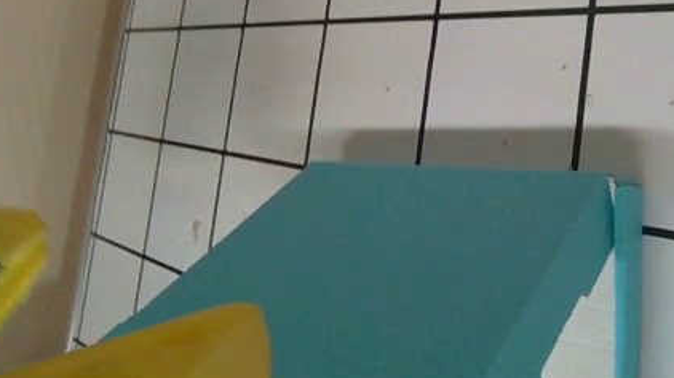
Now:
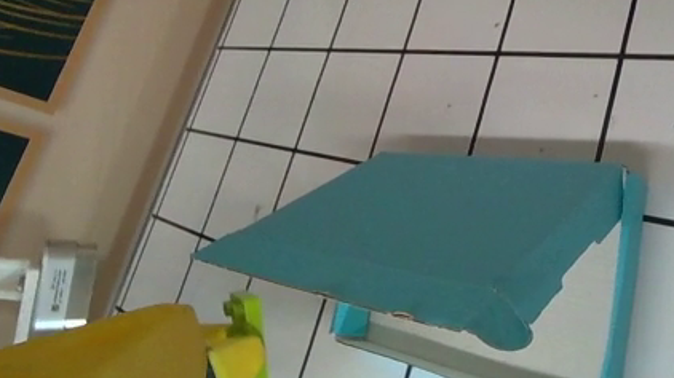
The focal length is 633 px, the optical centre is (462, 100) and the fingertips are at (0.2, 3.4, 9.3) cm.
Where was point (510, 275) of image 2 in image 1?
out of view
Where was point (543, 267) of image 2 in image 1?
[512, 373]
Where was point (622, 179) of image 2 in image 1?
[609, 194]
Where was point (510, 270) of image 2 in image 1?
out of view
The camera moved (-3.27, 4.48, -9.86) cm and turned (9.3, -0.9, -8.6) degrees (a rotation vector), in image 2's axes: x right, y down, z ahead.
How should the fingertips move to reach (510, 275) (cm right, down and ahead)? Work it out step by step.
Same point in image 1: out of view, so can't triangulate
Depth by eye ≈ 26.2 cm
Right of the camera = (x - centre x) · depth / focal length = (510 - 462) · 26.2 / 633 = 2.0 cm
Down from the camera = (y - centre y) · depth / focal length = (275 - 100) · 26.2 / 633 = 7.2 cm
Offset = (right, down, depth) - fingertips = (2.0, 7.2, 26.2) - (0.2, 3.4, 9.3) = (1.8, 3.8, 16.9) cm
Is that point where the fingertips would close? no
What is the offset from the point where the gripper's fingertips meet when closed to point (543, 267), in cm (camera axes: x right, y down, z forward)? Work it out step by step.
Same point in image 1: (512, 373)
Lens distortion: small
Without the rotation = (512, 373) rotated by (-9.3, 0.9, 8.6) degrees = (474, 511)
Disparity in y = 511 - 267 = 244 px
Pixels from centre = 511 - 100 = 411 px
Depth = (focal length · move down - pixels from centre · move ahead) / disparity = (633 · 4.48 - 411 · (-9.86)) / 244 = (2835.84 - (-4052.46)) / 244 = 6888.3 / 244 = 28.2 cm
Right of the camera = (x - centre x) · depth / focal length = (543 - 462) · 28.2 / 633 = 3.6 cm
Down from the camera = (y - centre y) · depth / focal length = (267 - 100) · 28.2 / 633 = 7.4 cm
Offset = (right, down, depth) - fingertips = (3.6, 7.4, 28.2) - (0.2, 3.4, 9.3) = (3.4, 4.0, 18.9) cm
Is that point where the fingertips would close? no
